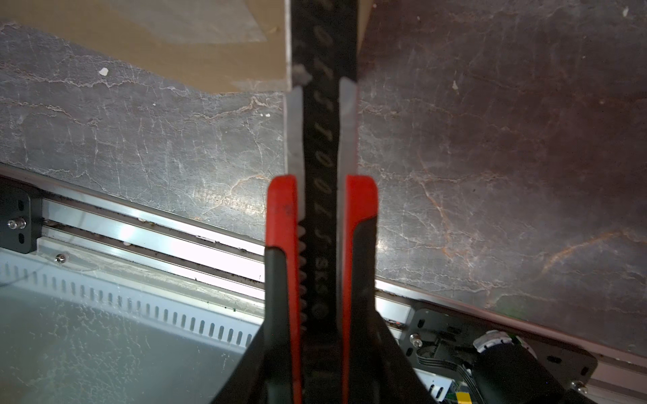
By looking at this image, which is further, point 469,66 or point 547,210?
point 547,210

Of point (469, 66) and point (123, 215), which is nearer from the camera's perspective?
point (469, 66)

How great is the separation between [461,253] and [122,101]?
36.3 centimetres

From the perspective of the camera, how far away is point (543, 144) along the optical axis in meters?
0.208

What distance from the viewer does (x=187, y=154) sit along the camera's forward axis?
22.6cm

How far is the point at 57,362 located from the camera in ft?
0.922

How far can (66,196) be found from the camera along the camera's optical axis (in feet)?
0.792

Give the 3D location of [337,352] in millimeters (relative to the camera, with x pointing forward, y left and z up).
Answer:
(63, -5, -41)

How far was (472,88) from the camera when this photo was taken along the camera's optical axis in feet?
0.662

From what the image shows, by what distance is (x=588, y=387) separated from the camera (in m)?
0.246

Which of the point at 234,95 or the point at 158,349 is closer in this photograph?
the point at 234,95

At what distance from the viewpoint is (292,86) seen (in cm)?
5.7

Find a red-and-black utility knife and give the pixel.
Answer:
[321,140]

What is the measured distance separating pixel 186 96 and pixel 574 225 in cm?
39.1

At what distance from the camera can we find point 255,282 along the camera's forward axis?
0.255 metres

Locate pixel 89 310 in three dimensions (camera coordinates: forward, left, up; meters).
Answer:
(0.265, 0.268, -0.125)

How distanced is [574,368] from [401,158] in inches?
11.07

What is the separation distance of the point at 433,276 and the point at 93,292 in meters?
0.380
